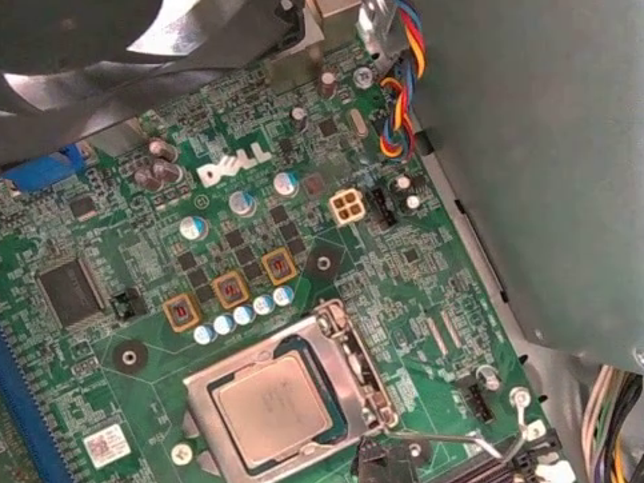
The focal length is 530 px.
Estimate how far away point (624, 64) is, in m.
0.09
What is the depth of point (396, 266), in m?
0.20
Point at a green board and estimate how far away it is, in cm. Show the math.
Pixel: (404, 279)
Endpoints: (39, 404), (450, 220)
Size in pixels = √((450 - 39)² + (404 - 220)²) = 450 px
Actual size ≈ 16.0 cm
Depth = focal length × actual size / size in pixels = 530 × 16.0 / 450 = 18.8 cm
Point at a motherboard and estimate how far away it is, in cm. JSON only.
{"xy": [179, 328], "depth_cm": 17.9}
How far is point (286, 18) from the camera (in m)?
0.13
